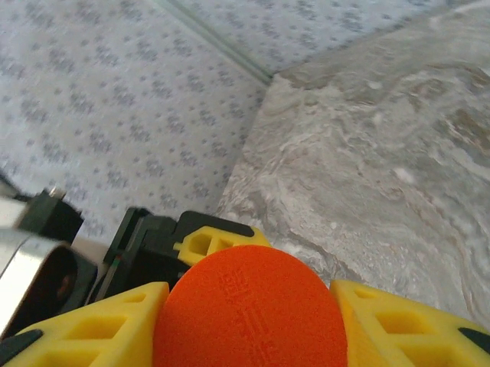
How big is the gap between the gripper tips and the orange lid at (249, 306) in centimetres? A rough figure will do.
About 2 cm.

